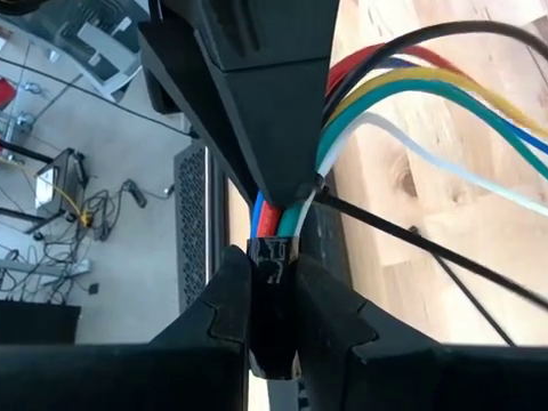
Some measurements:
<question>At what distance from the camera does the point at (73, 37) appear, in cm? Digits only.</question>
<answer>147</answer>
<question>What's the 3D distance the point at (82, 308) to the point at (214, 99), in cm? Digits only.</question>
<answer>250</answer>
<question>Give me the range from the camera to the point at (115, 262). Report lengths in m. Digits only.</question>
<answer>2.13</answer>
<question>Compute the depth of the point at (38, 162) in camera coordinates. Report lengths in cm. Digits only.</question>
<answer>291</answer>
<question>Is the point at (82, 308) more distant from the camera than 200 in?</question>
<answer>No</answer>
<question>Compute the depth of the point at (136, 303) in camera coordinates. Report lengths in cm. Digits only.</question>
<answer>191</answer>
